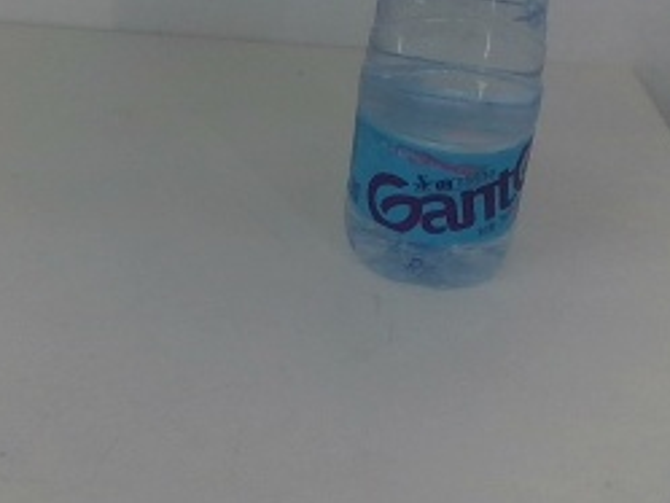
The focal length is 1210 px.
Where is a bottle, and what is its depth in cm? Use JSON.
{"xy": [448, 106], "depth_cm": 41.1}
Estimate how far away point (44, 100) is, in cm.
56.1
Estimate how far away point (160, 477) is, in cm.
34.9
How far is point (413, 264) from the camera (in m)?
0.439
